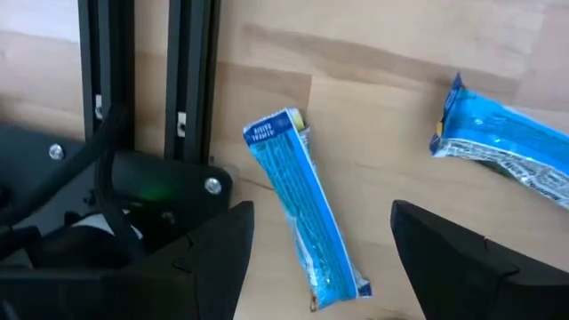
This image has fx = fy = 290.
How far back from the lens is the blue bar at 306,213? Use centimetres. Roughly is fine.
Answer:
16
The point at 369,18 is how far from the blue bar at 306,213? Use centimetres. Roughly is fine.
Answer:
11
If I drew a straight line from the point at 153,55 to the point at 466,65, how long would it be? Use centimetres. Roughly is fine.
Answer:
17
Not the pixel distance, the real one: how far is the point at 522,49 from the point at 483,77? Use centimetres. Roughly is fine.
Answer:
2
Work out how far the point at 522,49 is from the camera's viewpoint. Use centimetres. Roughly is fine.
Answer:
14
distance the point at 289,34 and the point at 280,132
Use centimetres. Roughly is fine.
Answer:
5
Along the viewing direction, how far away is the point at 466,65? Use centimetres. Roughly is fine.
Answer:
15
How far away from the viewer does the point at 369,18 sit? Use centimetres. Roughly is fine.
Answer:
15
